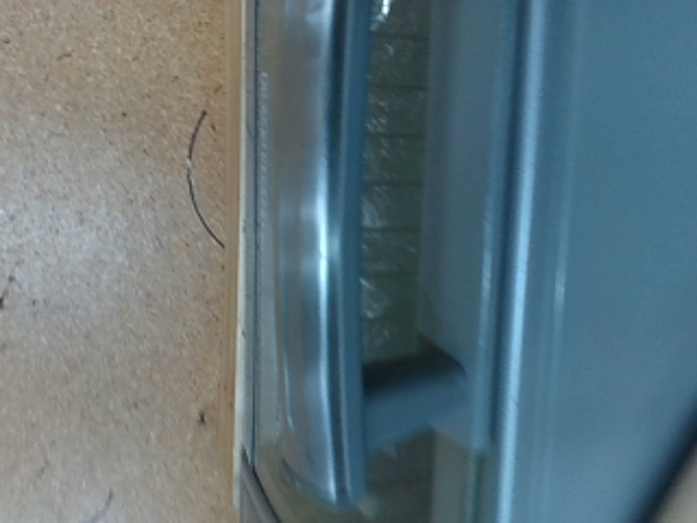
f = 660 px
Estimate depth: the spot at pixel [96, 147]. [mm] roughly 349 mm
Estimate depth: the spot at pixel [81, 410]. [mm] roughly 373 mm
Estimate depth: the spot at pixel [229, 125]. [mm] roughly 367 mm
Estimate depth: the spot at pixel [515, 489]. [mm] roughly 163 mm
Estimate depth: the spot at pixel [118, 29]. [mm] roughly 342 mm
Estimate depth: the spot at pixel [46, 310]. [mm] roughly 357 mm
